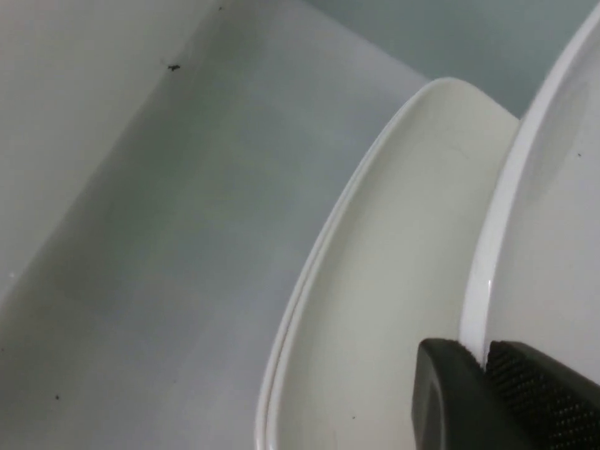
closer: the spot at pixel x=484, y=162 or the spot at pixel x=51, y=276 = spot at pixel x=51, y=276
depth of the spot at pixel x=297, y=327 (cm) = 20.1
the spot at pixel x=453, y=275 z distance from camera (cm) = 26.0
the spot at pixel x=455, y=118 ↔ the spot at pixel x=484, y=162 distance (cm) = 2.7
